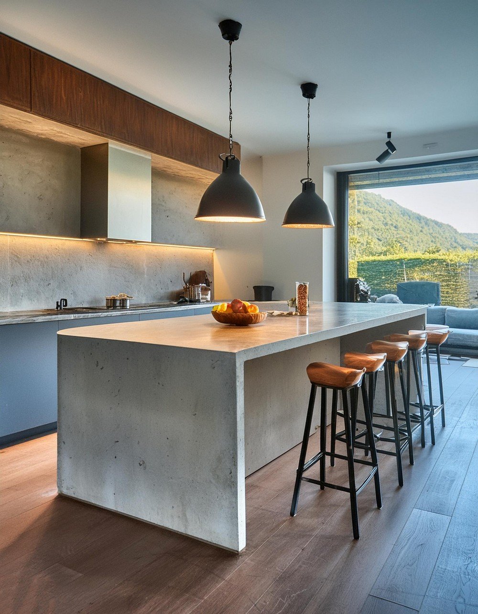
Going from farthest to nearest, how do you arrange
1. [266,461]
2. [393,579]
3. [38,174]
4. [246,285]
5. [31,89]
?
[246,285]
[38,174]
[31,89]
[266,461]
[393,579]

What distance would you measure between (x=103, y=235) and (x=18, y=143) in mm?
1016

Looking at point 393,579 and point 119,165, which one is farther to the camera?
point 119,165

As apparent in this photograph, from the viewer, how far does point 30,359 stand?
3.57m

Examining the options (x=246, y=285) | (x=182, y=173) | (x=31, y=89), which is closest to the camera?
(x=31, y=89)

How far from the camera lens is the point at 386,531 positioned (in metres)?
2.16

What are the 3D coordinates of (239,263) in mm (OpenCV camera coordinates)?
(3, -625, 7059)

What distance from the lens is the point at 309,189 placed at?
13.0 feet

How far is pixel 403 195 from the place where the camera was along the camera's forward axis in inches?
265

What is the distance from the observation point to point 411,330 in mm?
3805

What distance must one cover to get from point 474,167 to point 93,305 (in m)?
4.96

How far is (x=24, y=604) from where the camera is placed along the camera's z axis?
1.68m

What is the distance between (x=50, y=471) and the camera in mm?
2920

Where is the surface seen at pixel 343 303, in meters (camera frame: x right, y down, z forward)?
(0.94, -0.03, 4.43)

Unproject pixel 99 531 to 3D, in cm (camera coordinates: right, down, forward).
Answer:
(-61, 98, 217)

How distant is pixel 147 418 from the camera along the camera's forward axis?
7.14 ft

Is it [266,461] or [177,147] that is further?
[177,147]

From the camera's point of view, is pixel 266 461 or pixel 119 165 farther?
pixel 119 165

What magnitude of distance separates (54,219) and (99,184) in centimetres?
52

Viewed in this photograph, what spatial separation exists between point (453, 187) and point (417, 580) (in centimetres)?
575

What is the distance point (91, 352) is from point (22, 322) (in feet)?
4.67

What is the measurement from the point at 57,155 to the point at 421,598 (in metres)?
4.33

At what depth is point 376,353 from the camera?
9.37 ft
